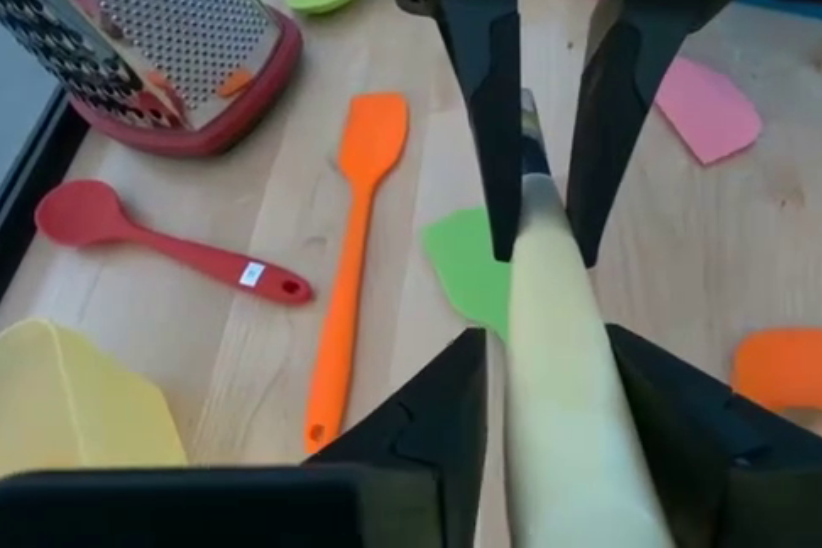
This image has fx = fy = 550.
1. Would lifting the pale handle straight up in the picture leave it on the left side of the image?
no
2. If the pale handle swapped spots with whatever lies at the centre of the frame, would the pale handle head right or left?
left
